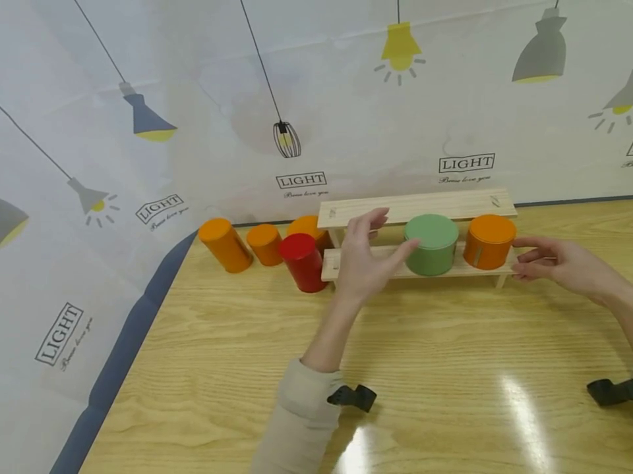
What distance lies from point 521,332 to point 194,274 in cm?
57.3

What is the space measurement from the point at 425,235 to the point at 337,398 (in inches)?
9.91

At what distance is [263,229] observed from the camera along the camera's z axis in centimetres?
60.7

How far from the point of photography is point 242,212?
70.0 cm

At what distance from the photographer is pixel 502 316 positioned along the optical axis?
0.466 m

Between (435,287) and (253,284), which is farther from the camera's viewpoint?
(253,284)

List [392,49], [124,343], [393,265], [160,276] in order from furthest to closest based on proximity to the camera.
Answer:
[160,276]
[124,343]
[392,49]
[393,265]

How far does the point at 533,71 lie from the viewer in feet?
1.442

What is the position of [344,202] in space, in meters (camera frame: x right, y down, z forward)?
(0.047, -0.064, 0.558)

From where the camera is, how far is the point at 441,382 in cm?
42.4

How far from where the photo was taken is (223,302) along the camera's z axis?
602mm

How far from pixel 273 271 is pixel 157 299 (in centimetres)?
22.4

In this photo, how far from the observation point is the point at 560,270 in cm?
38.9

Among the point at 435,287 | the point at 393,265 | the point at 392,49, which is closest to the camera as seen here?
the point at 393,265

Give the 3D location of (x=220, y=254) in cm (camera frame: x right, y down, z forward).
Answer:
(-17.4, 3.5, 61.0)

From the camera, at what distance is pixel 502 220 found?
439 mm

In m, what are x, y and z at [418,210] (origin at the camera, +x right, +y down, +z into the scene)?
(0.160, -0.047, 0.511)

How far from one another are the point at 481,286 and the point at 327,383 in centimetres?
30.1

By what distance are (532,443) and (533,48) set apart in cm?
54.1

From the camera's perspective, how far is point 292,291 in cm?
58.7

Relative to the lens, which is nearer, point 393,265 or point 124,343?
point 393,265

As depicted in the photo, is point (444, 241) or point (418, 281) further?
point (418, 281)

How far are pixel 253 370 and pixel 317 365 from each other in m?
0.162
